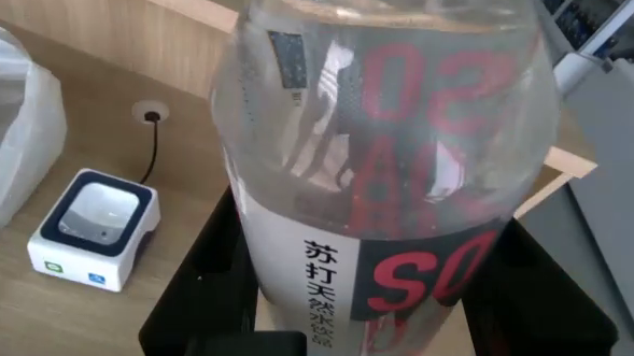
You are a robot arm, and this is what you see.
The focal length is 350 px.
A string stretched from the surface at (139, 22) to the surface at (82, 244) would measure 37 cm.
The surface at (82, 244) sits 34 cm from the camera.
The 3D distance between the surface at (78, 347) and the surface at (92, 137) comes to 27 cm.
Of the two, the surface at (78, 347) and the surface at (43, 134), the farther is the surface at (43, 134).
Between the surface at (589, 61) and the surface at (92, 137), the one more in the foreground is the surface at (92, 137).
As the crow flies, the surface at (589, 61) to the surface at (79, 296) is 353 cm.
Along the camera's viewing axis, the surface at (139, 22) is 55 cm out.
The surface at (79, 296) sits 36 cm from the camera.
